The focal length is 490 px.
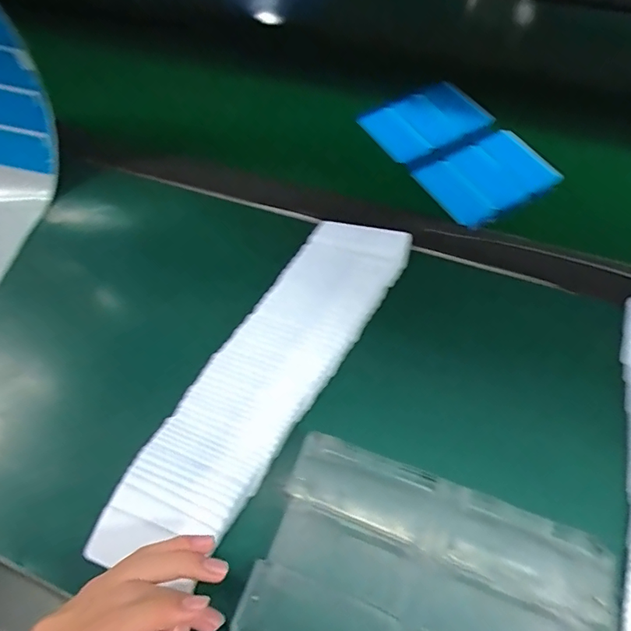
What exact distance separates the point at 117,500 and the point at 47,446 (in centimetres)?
39.5

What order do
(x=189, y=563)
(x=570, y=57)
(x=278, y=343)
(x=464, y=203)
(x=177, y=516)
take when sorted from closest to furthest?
(x=189, y=563)
(x=177, y=516)
(x=278, y=343)
(x=464, y=203)
(x=570, y=57)

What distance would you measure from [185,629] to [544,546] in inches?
8.53

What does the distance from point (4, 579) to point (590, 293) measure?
0.840 metres

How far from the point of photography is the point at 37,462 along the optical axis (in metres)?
0.661

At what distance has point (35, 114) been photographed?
43.4cm

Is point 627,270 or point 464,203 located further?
point 464,203

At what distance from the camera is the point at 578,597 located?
289 mm

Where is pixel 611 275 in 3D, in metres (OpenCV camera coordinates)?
(0.240, -0.033, 0.396)

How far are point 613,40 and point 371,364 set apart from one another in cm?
133.7

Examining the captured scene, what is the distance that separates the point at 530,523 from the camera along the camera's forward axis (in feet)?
1.015

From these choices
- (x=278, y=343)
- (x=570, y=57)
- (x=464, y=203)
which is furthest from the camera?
(x=570, y=57)

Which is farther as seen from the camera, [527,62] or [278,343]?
[527,62]

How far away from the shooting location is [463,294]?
0.397m

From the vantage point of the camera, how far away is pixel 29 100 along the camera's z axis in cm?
41.6

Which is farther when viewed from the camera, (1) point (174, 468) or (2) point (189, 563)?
(1) point (174, 468)

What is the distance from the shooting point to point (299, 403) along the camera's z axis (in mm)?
364

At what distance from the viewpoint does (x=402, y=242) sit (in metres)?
0.426

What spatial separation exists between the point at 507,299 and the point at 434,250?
0.074 m

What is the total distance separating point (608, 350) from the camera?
1.221 ft

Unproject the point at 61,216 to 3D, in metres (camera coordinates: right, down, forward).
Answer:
(-0.252, -0.098, 0.484)

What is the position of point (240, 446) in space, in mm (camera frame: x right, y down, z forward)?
(-54, 94, 350)

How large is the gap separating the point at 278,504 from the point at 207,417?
8.2cm
